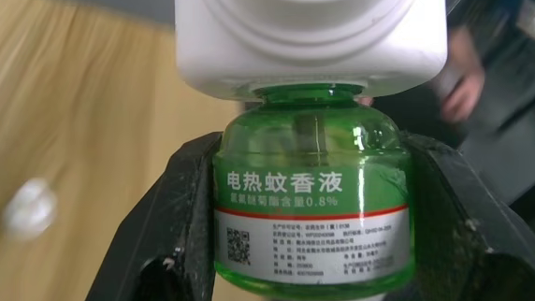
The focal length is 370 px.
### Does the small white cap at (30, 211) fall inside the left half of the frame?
yes

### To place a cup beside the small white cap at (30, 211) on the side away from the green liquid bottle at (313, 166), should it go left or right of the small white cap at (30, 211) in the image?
left

